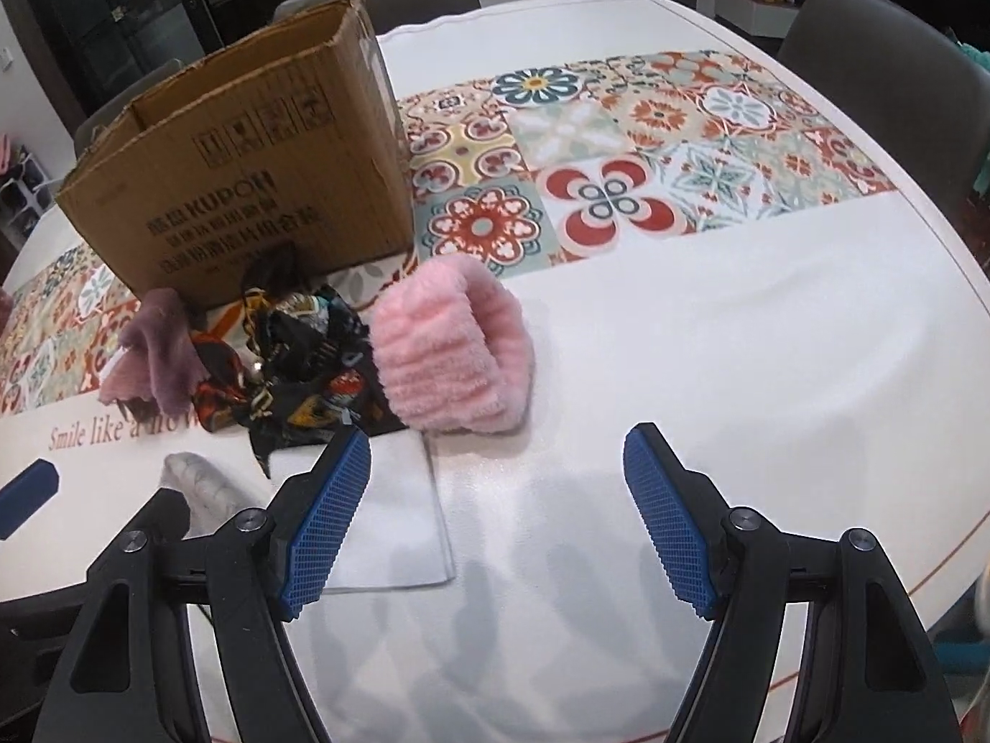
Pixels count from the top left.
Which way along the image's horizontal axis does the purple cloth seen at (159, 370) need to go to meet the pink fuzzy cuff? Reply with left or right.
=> Right
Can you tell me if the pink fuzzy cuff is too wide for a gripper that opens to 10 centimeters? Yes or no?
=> No
